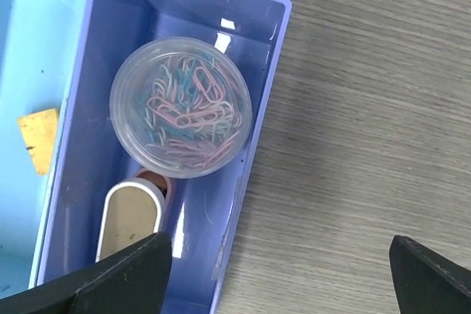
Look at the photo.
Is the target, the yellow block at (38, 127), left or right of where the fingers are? It's left for the yellow block at (38, 127).
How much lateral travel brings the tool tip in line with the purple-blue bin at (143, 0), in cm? Should be 6.7 centimetres left.
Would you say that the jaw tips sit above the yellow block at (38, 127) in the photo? No.
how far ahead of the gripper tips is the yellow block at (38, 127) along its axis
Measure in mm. Approximately 76 millimetres.
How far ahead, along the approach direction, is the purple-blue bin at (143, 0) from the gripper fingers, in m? That'd be 0.112 metres.
